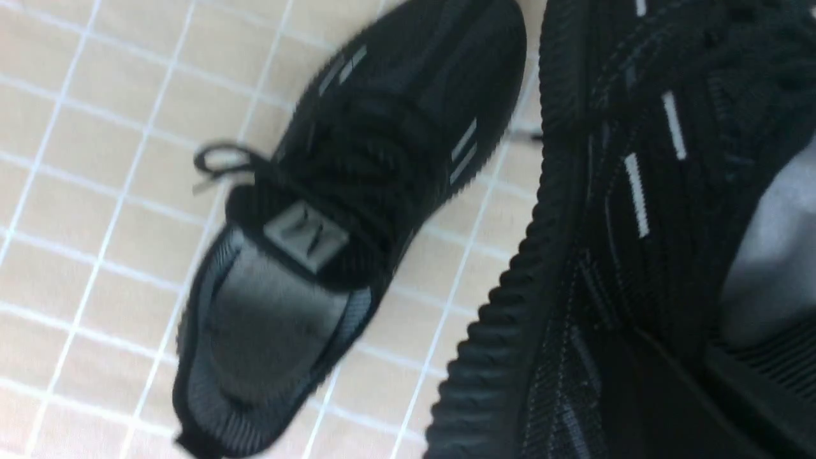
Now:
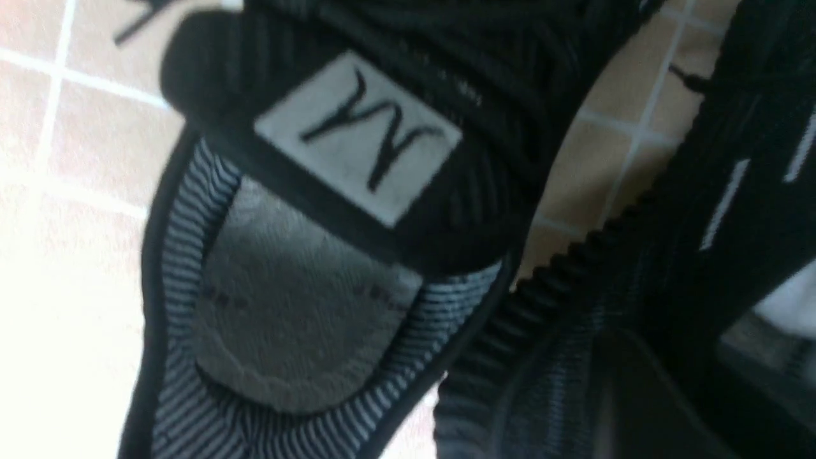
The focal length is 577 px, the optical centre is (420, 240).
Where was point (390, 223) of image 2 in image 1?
[315, 272]
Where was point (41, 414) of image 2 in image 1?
[70, 419]
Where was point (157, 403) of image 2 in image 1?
[190, 366]
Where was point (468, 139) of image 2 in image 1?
[351, 239]
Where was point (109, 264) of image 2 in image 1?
[136, 314]
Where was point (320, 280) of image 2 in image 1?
[276, 321]
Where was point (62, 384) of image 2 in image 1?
[89, 397]
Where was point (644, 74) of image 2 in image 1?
[473, 211]
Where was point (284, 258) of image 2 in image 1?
[255, 307]
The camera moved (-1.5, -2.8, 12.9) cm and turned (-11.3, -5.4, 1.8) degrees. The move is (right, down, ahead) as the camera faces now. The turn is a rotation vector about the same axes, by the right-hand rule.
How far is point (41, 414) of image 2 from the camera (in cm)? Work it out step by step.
Same point in image 1: (70, 419)
Lens distortion: small
Without the rotation = (70, 419) rotated by (11.3, 5.4, -1.8) degrees = (156, 303)
Shift in x = 156 - 41 = 115 px
Pixels from centre = 156 - 420 = -264 px
Depth = (focal length × move right - pixels from centre × move ahead) / shift = (577 × (-1.5) - (-264) × 12.9) / 115 = (-865.5 - (-3405.6)) / 115 = 2540.1 / 115 = 22.1 cm
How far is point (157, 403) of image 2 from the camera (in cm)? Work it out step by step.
Same point in image 1: (190, 366)
Lens distortion: small
Without the rotation = (190, 366) rotated by (11.3, 5.4, -1.8) degrees = (258, 254)
Shift in y = 254 - 403 = -149 px
Pixels from centre = 254 - 240 = 14 px
Depth = (focal length × move down - pixels from centre × move ahead) / shift = (577 × (-2.8) - 14 × 12.9) / (-149) = (-1615.6 - 180.6) / (-149) = -1796.2 / (-149) = 12.1 cm
